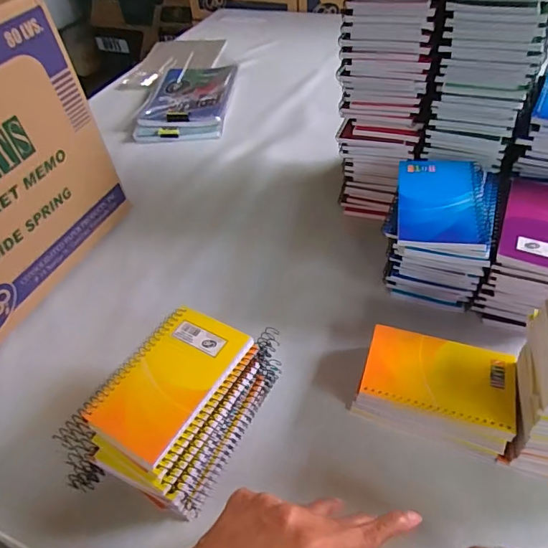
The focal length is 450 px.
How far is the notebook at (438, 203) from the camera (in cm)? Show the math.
Endpoints: (444, 160), (444, 251)
True span ~ 9.4 cm
Apparent span = 251 - 160 = 91 px
Depth = focal length * true span / apparent span = 450 * 9.4 / 91 = 46.5 cm
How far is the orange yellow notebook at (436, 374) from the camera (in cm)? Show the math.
Endpoints: (365, 360), (515, 397)
True span ~ 14.2 cm
Apparent span = sqrt((515 - 365)**2 + (397 - 360)**2) = 154 px
Depth = focal length * true span / apparent span = 450 * 14.2 / 154 = 41.5 cm
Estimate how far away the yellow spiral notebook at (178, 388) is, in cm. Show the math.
Endpoints: (214, 319), (113, 445)
True span ~ 13.8 cm
Apparent span = sqrt((214 - 113)**2 + (445 - 319)**2) = 161 px
Depth = focal length * true span / apparent span = 450 * 13.8 / 161 = 38.6 cm
